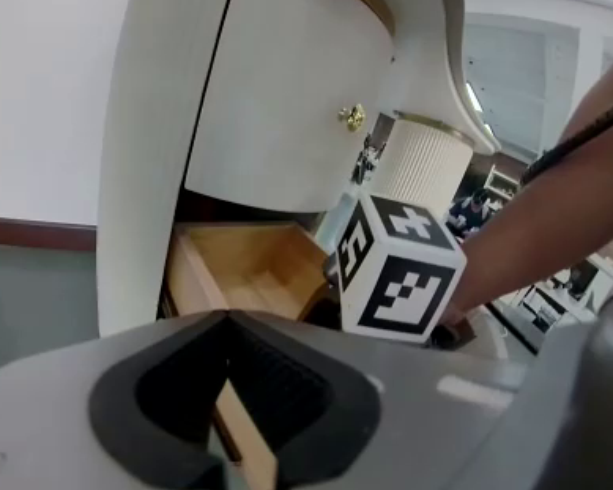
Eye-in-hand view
camera depth of the drawer at 252,271 - 41 centimetres
pixel 183,265 range from camera - 23 centimetres
measured depth of pixel 126,267 - 25 centimetres
pixel 133,213 camera range - 21 centimetres
